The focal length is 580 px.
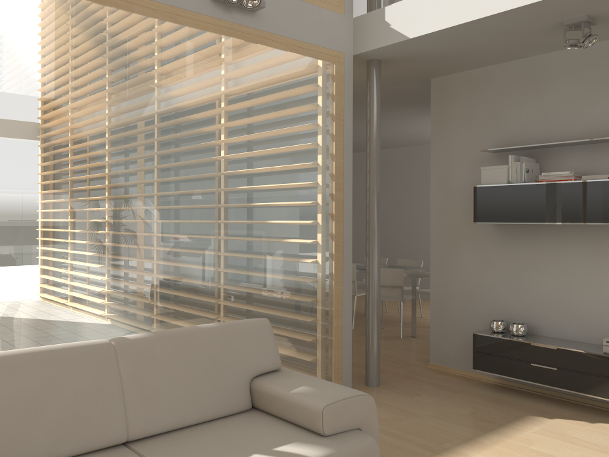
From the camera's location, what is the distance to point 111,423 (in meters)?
2.42

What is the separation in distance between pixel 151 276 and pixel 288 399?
130cm

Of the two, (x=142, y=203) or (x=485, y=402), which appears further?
(x=485, y=402)

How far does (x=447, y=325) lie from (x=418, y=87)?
2342 millimetres

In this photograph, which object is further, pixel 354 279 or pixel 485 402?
pixel 354 279

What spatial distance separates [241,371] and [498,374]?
2.55 meters

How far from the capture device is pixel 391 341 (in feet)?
21.8

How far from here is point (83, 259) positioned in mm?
3265

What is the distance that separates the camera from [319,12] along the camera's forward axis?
4416 mm

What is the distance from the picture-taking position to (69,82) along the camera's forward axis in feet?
10.5

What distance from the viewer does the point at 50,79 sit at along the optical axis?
3133 mm

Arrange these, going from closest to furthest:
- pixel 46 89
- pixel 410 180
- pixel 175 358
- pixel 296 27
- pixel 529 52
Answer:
pixel 175 358 < pixel 46 89 < pixel 296 27 < pixel 529 52 < pixel 410 180

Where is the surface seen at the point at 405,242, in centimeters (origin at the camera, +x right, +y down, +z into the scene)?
(181, 25, 1048)

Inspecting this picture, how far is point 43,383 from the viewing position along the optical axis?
2.31m

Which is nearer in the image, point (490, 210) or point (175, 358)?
point (175, 358)

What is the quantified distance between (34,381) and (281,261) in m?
2.14

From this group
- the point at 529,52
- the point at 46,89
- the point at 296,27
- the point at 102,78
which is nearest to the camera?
the point at 46,89

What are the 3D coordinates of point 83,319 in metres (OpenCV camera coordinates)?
(-1.24, 0.51, 3.27)

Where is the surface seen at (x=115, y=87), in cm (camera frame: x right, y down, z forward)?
(-110, -82, 337)

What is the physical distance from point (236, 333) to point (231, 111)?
5.34 feet

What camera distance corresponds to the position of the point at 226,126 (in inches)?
153

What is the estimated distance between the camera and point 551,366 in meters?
4.28

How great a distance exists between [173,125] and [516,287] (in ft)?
9.98
